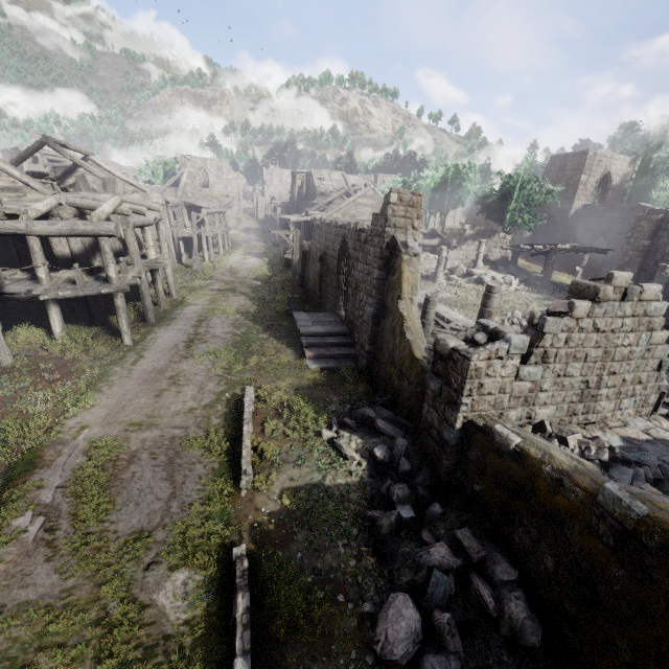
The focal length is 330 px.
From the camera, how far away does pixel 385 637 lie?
5.64 metres

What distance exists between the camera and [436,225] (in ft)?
189

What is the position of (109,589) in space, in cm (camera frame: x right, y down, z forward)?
(-395, 446, 587)

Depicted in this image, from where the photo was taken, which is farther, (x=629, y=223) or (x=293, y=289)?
(x=629, y=223)

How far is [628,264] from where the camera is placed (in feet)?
71.2

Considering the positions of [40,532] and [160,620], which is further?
[40,532]

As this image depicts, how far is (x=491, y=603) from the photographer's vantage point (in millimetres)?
5852

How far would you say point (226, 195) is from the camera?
55344mm

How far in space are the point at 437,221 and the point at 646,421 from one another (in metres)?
53.2

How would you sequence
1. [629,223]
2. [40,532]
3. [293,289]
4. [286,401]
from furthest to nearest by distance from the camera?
[629,223] → [293,289] → [286,401] → [40,532]

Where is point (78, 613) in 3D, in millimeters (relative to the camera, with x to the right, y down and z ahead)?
(-4232, 4613, 5539)

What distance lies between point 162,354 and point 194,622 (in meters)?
9.63

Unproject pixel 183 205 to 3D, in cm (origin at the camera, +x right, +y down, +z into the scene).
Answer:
(-1516, -1295, 3356)

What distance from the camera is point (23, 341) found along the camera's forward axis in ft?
44.4

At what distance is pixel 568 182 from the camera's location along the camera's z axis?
31750 millimetres

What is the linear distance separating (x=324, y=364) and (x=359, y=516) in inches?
267

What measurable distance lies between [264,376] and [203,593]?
7.42 meters

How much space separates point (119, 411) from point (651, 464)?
14236mm

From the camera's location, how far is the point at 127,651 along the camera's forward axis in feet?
16.9

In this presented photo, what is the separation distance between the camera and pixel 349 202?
29.4 meters

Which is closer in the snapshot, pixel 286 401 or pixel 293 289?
pixel 286 401

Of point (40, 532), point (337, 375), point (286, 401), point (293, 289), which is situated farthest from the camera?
point (293, 289)

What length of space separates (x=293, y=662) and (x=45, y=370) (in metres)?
12.3
